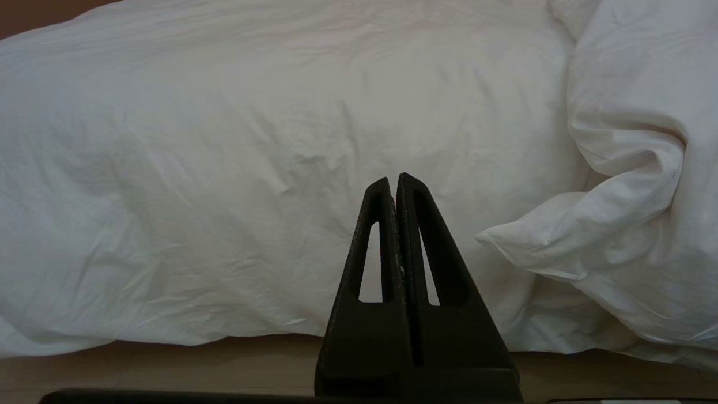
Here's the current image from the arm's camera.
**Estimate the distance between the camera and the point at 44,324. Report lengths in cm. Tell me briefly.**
It's about 55.0 cm away.

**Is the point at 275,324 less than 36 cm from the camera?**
No

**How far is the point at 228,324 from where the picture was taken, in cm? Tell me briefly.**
About 55.4 cm.

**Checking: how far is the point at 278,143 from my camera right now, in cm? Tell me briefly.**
That's 46.8 cm.

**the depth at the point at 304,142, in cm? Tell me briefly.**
Maybe 46.8 cm.

